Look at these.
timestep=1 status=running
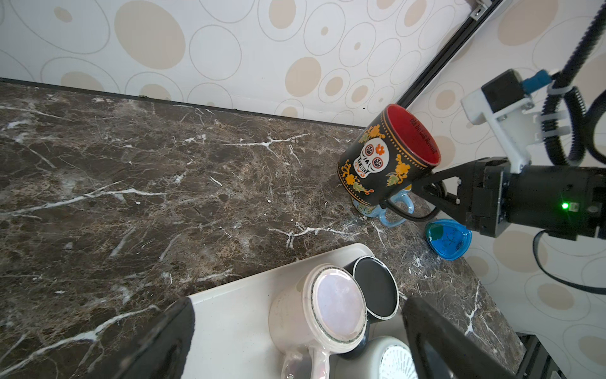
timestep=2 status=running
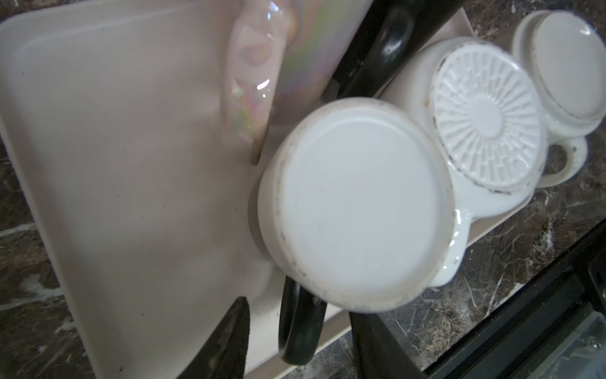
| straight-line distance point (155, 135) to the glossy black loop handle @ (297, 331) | 152 mm. |
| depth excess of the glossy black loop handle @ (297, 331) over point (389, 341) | 35 mm. |
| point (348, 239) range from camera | 68 mm. |
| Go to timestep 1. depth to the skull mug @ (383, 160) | 280 mm. |
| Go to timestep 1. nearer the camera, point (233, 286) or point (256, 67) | Point (233, 286). |
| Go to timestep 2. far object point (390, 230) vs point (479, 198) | Point (479, 198). |
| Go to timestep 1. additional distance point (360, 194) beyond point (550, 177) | 141 mm. |
